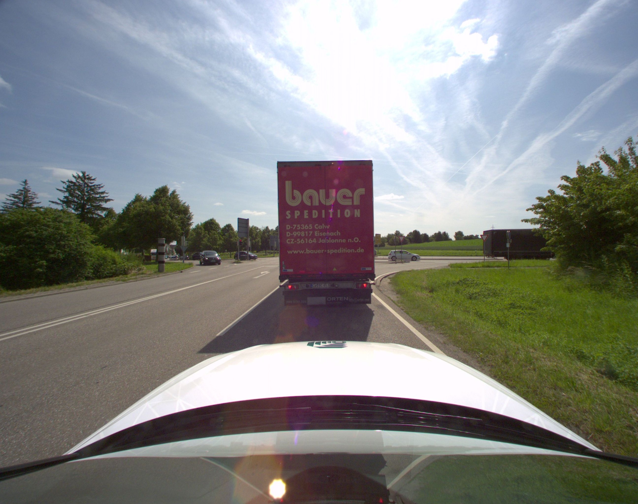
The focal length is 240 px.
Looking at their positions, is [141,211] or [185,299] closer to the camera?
[185,299]

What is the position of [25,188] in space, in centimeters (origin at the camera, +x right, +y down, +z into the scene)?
(-5663, -1167, 4537)

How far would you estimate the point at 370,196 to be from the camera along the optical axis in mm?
6406

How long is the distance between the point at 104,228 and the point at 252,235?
132ft

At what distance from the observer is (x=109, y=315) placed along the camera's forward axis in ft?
19.2

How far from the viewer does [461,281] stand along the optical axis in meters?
10.8

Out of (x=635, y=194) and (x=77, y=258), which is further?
(x=77, y=258)

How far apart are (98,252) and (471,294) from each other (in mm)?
23188

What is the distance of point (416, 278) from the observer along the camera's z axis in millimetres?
13794

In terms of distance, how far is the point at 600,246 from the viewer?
32.7 feet

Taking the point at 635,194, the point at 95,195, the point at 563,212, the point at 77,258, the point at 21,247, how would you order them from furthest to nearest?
the point at 95,195, the point at 77,258, the point at 21,247, the point at 563,212, the point at 635,194

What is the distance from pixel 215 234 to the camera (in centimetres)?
7580

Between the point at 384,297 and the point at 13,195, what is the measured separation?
71.4 m

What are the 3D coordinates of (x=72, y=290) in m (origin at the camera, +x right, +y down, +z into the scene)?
(-9.98, 1.58, 9.49)

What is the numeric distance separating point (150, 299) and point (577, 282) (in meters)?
14.9

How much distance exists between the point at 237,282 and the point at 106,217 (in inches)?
2048

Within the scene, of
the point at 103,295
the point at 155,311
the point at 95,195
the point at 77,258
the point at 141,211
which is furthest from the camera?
the point at 95,195

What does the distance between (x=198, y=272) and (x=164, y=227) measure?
46.4 ft

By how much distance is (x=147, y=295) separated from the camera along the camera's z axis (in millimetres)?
8617

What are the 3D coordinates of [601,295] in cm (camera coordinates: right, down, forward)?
(823, 131, 706)

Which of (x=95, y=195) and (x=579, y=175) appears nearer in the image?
(x=579, y=175)

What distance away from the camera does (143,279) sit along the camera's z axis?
43.8 feet

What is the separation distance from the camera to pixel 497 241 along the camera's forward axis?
29509 mm
